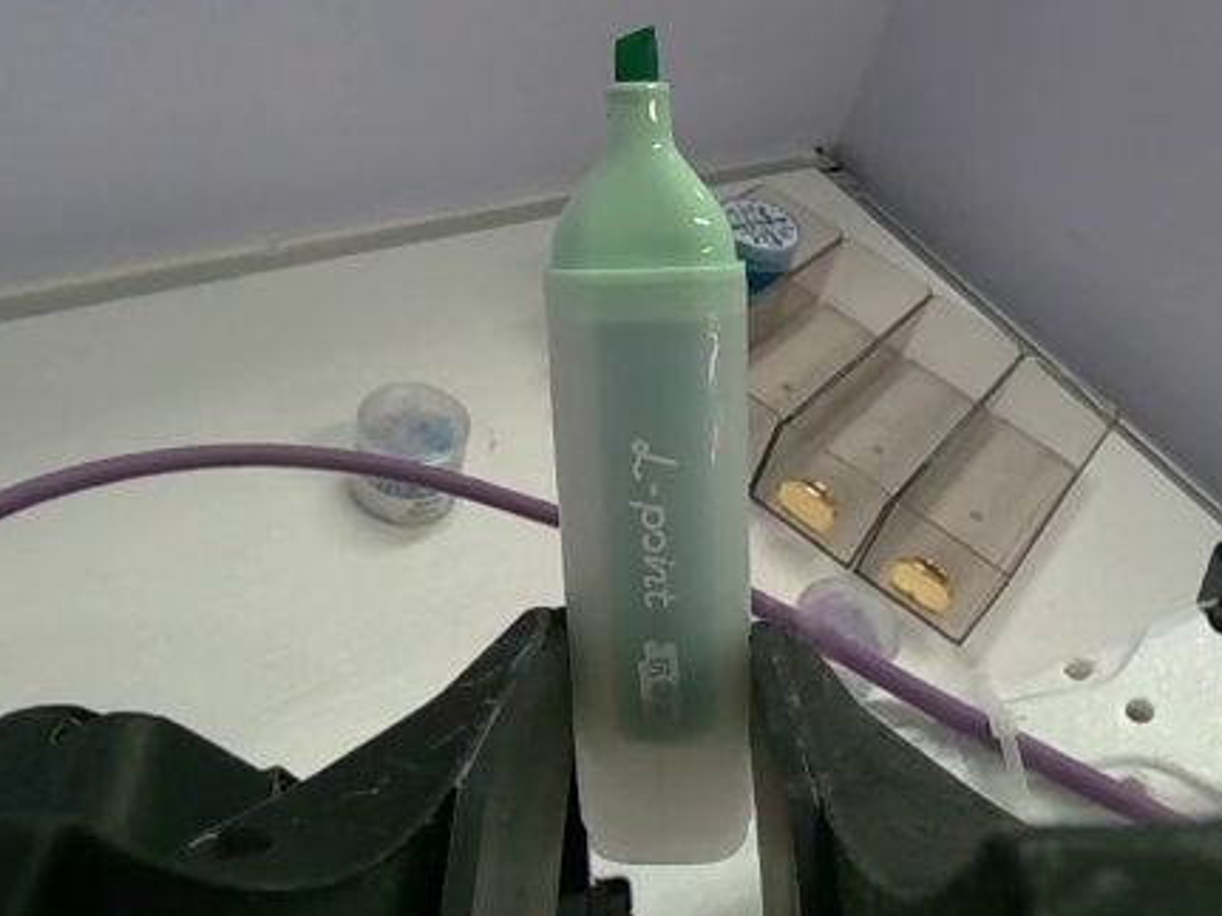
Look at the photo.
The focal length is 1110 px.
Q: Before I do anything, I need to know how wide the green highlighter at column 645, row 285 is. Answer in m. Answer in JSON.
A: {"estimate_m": 0.023}
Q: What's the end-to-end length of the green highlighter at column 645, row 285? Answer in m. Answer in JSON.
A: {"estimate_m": 0.103}
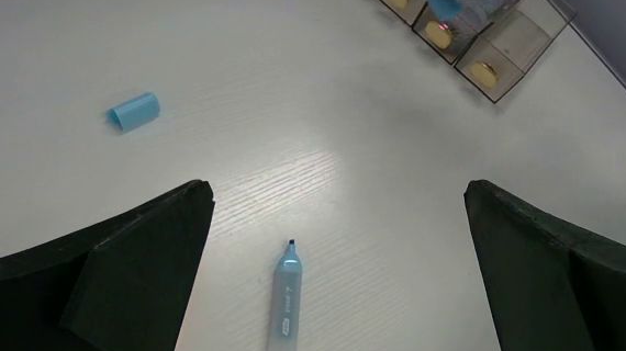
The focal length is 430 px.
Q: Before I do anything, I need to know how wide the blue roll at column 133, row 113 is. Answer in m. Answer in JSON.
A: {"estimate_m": 0.026}
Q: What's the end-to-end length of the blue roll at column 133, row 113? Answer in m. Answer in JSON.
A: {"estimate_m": 0.043}
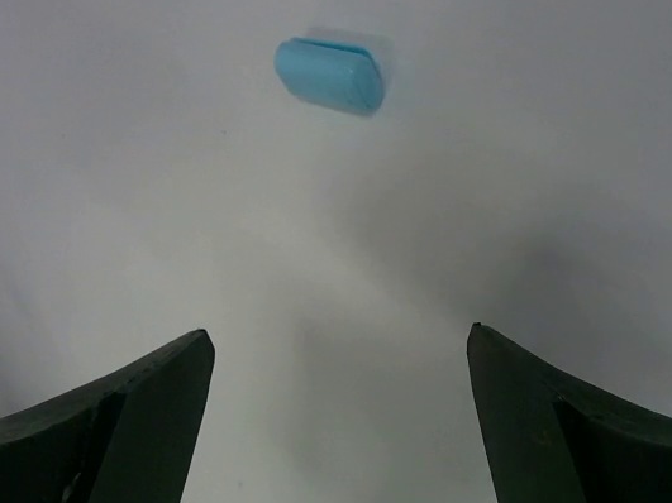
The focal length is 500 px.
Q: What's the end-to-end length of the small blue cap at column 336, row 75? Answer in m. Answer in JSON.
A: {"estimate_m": 0.044}
